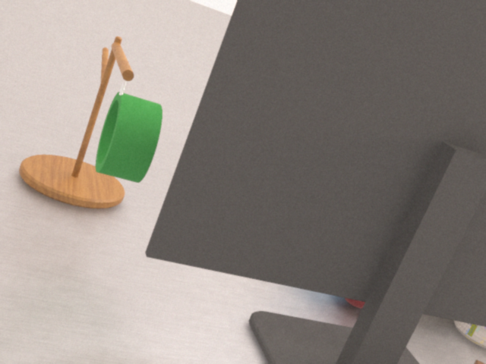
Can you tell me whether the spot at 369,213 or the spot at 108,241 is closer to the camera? the spot at 369,213
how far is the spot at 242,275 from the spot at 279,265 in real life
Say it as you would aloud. thirty-nine millimetres
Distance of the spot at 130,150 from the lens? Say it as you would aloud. seven hundred forty millimetres
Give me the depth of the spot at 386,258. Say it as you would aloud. seven hundred twelve millimetres
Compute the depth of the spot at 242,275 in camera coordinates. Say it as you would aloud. six hundred seventy-four millimetres
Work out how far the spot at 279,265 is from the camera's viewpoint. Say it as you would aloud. six hundred eighty-one millimetres
